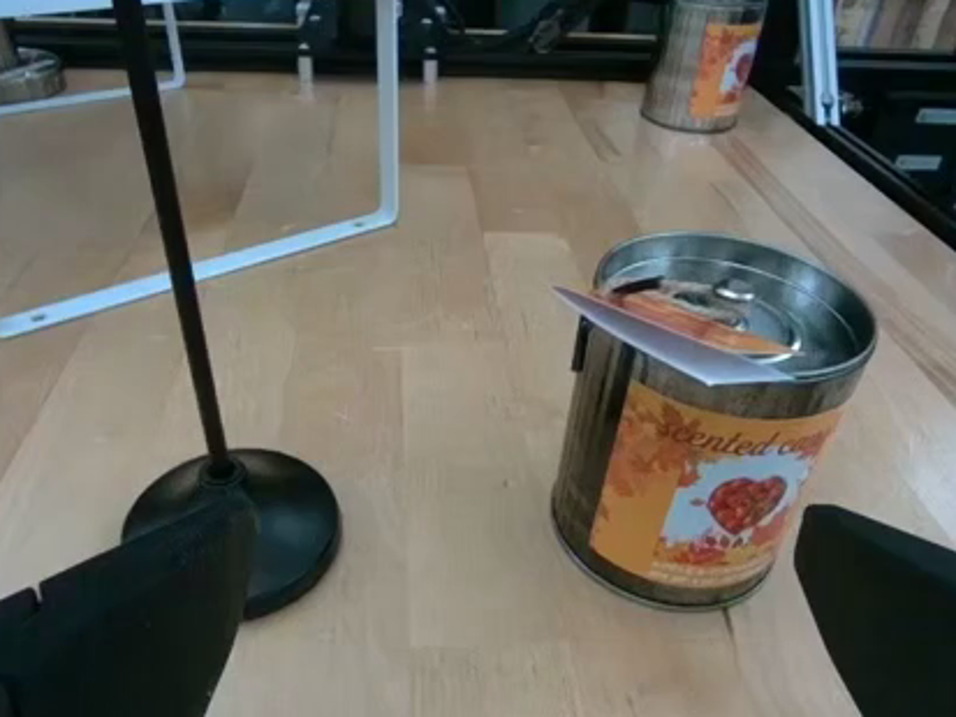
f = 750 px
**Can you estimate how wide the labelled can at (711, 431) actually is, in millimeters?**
Something like 70 millimeters.

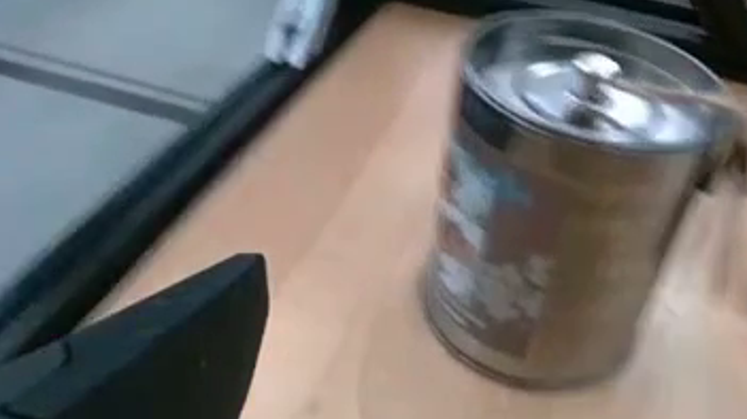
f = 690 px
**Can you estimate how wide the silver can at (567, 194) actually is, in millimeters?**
Something like 66 millimeters.

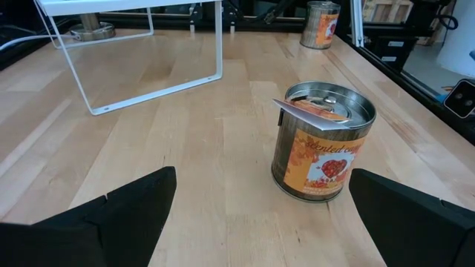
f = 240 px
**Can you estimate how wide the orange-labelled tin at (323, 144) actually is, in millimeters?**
Something like 70 millimeters.

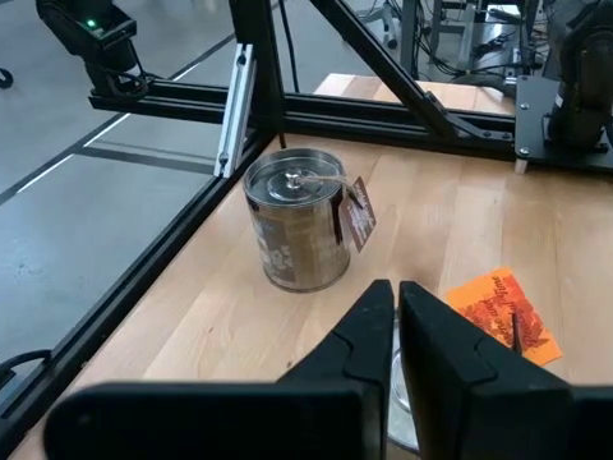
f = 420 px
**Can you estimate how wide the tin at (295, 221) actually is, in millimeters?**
Something like 88 millimeters.

